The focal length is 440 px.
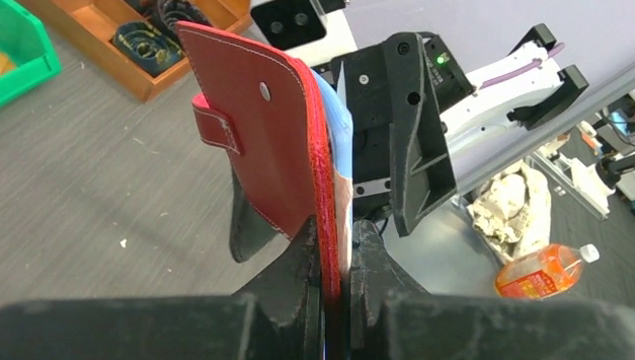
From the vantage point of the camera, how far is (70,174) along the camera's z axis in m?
0.545

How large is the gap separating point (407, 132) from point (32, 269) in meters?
0.440

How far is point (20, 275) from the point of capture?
0.467m

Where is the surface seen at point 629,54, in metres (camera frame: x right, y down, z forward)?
(0.538, -0.216, 0.713)

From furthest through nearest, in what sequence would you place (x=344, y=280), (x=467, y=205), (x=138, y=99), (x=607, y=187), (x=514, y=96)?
1. (x=607, y=187)
2. (x=467, y=205)
3. (x=138, y=99)
4. (x=514, y=96)
5. (x=344, y=280)

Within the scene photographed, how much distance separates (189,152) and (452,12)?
1.685 feet

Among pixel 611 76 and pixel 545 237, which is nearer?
pixel 611 76

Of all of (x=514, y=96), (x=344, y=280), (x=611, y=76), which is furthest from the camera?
(x=611, y=76)

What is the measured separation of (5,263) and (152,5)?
0.427 meters

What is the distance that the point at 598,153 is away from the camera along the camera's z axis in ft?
4.702

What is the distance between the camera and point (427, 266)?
2.701 ft

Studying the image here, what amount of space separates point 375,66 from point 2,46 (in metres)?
0.528

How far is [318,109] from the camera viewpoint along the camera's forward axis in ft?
0.347

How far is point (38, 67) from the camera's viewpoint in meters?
0.548

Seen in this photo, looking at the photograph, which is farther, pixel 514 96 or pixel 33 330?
pixel 514 96

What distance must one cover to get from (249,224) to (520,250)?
2.876 ft

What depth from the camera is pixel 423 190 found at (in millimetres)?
246

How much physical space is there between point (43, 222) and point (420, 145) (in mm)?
444

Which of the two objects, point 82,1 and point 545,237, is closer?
point 82,1

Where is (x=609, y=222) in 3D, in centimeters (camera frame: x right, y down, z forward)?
(268.8, 39.3, 386.4)

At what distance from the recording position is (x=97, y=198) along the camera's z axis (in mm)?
549

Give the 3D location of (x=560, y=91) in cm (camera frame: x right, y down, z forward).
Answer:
(27.6, -10.0, 47.7)

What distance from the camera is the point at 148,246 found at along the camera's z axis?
0.553 metres
